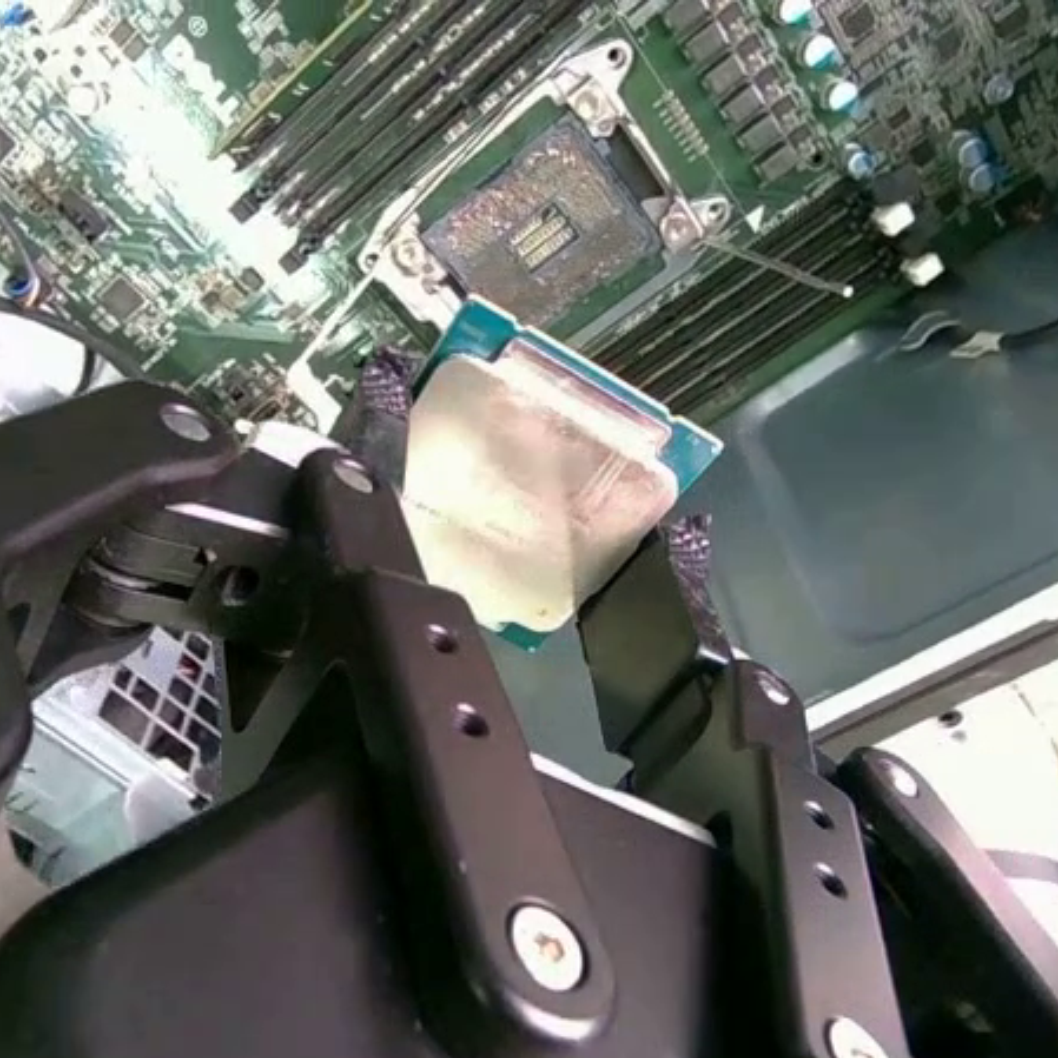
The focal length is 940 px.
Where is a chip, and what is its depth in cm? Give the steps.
Position in the image: (554, 225)
Opposite edges: (472, 292), (619, 177)
Apparent size = √((619 − 472)² + (292 − 177)²) = 187 px
True size ≈ 5.7 cm
Depth = focal length × true size ÷ apparent size = 940 × 5.7 ÷ 187 = 28.7 cm
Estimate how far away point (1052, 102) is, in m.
0.270
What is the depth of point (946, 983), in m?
0.094
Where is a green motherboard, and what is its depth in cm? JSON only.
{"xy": [267, 189], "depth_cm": 28.2}
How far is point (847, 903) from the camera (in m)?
0.083
